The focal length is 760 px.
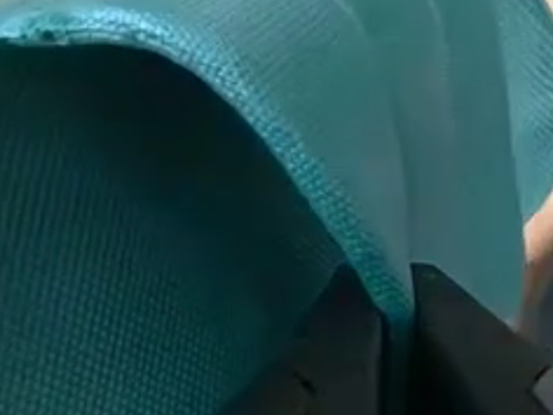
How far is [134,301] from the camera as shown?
14.0 centimetres

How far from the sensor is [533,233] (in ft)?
1.288

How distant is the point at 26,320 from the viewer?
13.1 centimetres

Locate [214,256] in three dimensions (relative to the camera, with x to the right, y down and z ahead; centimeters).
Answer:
(-1.1, 0.9, 14.5)

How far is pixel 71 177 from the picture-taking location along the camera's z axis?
0.129 metres

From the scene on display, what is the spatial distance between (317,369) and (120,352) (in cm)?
7.4

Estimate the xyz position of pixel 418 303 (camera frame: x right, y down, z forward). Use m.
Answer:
(0.017, 0.011, 0.090)

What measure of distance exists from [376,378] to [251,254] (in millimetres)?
77

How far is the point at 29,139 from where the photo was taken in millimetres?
124

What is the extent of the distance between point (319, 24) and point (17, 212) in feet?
0.191

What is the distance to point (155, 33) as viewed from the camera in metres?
0.087

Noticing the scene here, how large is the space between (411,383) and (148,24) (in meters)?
0.051

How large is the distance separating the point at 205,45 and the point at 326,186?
0.071 ft

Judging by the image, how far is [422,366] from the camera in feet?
0.270

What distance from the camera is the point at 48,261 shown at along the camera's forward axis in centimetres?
13.2

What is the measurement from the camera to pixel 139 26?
0.287 feet

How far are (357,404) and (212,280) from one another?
0.083m

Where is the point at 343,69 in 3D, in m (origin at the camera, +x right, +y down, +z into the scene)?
(0.010, -0.020, 0.107)
